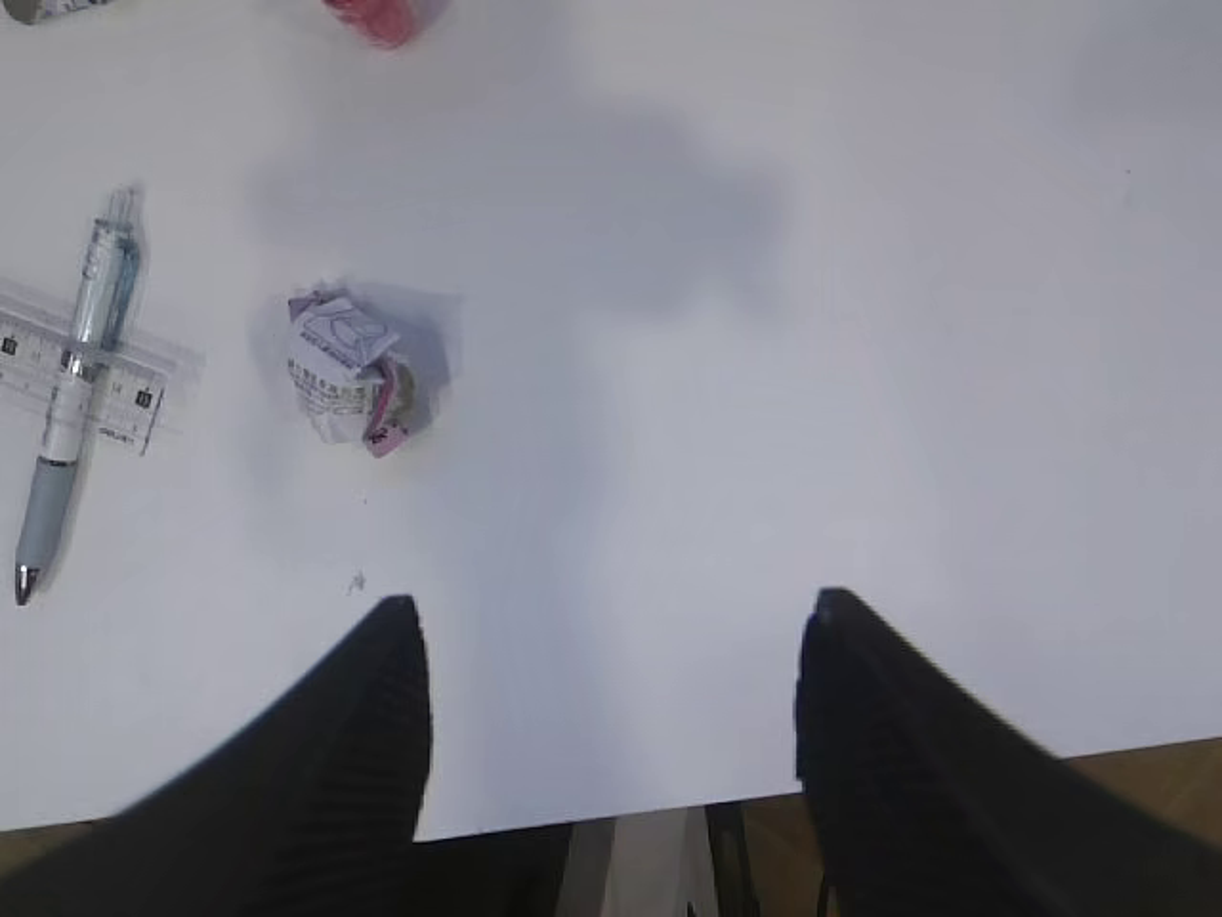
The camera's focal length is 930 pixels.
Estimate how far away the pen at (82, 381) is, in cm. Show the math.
True size ≈ 15.0 cm
Endpoints: (32, 595), (129, 188)
Apparent size = √((129 − 32)² + (595 − 188)²) = 418 px
Distance = focal length × true size ÷ apparent size = 930 × 15.0 ÷ 418 = 33.4 cm
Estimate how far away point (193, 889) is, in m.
0.062
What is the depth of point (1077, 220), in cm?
29.1
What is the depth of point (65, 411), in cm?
32.1
